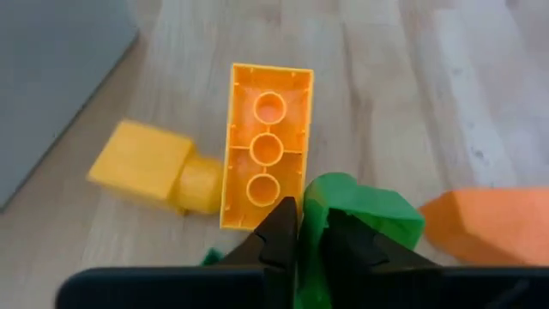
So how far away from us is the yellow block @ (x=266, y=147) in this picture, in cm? about 11.1cm
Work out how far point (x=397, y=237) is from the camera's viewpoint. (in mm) about 88mm
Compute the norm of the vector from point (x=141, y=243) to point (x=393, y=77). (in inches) about 7.4in
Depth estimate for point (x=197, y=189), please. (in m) about 0.128m
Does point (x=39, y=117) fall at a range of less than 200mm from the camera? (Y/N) Y
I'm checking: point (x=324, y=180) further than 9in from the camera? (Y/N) N
